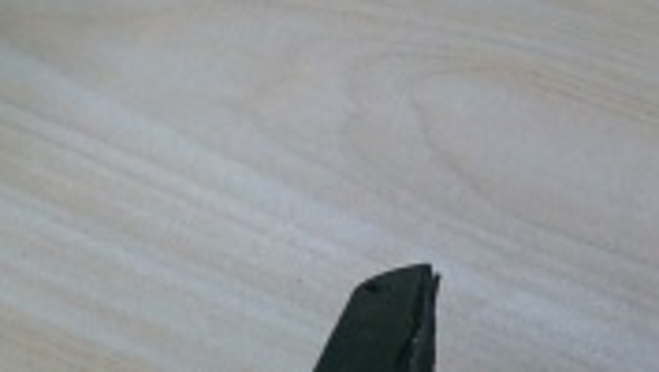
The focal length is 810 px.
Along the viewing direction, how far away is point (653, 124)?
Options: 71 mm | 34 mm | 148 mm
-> 148 mm
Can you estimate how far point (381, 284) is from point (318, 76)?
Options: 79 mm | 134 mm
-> 79 mm
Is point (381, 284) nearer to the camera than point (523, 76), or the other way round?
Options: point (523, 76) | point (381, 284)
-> point (381, 284)
